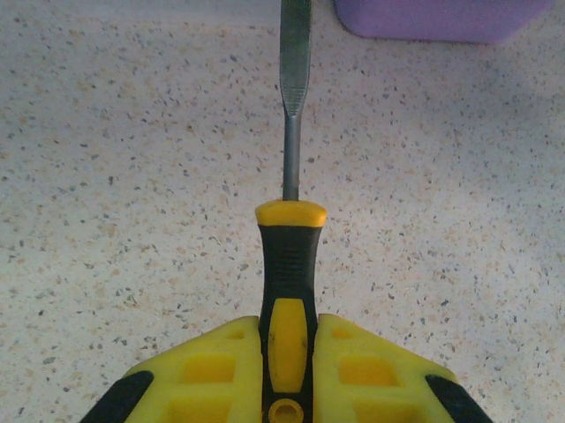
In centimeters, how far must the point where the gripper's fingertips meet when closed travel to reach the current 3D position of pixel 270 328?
1.8

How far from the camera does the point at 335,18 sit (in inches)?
8.76

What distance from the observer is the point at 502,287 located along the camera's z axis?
203 mm

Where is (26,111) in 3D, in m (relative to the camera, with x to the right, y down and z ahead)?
(-0.123, -0.048, 0.163)

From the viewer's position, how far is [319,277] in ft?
0.58

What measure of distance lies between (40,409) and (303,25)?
0.17 metres

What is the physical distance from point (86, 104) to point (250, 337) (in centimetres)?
15.4

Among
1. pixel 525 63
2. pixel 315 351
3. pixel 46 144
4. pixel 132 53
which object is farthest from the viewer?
pixel 525 63

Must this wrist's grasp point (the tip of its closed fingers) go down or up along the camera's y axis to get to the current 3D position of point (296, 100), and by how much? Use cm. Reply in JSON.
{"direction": "up", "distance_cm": 5.8}

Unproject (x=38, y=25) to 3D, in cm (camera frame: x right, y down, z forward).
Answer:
(-12.5, -9.5, 17.4)

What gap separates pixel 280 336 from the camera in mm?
76

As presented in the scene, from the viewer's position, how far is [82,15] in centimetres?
18.1

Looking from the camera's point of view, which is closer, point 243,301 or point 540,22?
point 243,301

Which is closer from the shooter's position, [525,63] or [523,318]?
[523,318]

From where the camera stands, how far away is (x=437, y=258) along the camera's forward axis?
0.20 m

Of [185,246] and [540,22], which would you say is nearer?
[185,246]

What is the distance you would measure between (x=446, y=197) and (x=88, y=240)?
19.7 cm

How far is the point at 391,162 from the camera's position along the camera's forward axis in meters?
0.21

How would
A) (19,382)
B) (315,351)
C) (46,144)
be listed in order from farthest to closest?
(46,144)
(19,382)
(315,351)

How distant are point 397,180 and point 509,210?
0.266 ft

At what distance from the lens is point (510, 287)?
20.5 cm

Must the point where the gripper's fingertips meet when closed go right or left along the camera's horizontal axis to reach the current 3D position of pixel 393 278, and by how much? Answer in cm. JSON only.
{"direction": "right", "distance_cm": 5.9}

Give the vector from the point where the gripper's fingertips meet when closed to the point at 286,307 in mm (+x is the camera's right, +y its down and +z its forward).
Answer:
(0, -12, -14)

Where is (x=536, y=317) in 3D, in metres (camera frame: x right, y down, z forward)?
(0.152, 0.064, 0.204)

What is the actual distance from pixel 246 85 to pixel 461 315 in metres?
0.18

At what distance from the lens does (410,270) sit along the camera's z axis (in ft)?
0.63

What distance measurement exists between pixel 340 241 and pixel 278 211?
0.11 m
